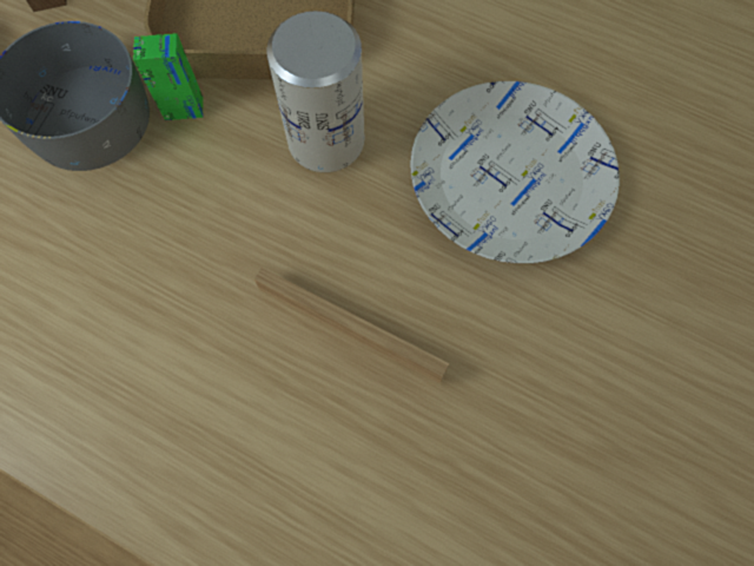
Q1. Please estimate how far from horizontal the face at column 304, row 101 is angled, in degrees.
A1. 90

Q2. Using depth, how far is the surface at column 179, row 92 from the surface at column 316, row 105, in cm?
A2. 14.6

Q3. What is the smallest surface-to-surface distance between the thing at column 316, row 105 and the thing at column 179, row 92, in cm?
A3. 7.9

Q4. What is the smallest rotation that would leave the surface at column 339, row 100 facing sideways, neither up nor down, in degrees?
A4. 0

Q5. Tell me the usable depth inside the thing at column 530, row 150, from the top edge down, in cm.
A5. 1.2

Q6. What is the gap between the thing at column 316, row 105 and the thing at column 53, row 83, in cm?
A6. 12.1

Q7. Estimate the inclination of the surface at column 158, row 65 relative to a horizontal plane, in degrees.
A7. 90

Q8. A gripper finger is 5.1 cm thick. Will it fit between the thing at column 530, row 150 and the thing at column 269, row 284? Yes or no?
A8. yes

